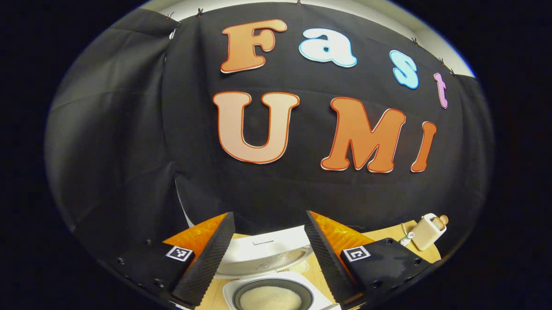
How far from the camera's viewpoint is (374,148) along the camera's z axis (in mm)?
512

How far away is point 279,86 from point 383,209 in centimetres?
81.8

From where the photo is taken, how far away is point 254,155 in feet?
1.918

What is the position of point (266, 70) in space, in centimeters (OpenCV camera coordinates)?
(-3.2, -35.6, 47.9)

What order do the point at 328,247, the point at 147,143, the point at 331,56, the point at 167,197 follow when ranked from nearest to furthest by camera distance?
the point at 328,247
the point at 331,56
the point at 147,143
the point at 167,197

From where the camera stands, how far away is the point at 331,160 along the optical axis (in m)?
0.549

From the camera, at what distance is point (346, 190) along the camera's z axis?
0.581 meters

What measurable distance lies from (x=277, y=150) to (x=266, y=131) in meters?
0.091

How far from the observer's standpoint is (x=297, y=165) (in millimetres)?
573

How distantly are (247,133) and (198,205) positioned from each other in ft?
1.856

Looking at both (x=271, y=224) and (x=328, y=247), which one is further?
(x=271, y=224)

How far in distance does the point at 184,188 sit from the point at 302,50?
0.932 metres

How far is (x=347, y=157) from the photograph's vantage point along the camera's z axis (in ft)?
1.765

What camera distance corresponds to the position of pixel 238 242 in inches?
6.83

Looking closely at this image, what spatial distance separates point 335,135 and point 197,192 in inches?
29.05

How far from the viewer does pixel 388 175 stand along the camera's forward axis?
53.8 cm

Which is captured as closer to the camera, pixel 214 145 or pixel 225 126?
pixel 225 126

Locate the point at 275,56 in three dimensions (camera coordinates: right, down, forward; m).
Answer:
(0.005, -0.424, 0.457)

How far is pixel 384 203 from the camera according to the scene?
57.9 centimetres

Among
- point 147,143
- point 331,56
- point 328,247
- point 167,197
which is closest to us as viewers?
point 328,247

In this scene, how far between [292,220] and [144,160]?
0.751 meters

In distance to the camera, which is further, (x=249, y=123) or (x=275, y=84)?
(x=249, y=123)

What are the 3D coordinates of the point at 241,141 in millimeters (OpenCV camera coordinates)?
(-135, -58, 575)
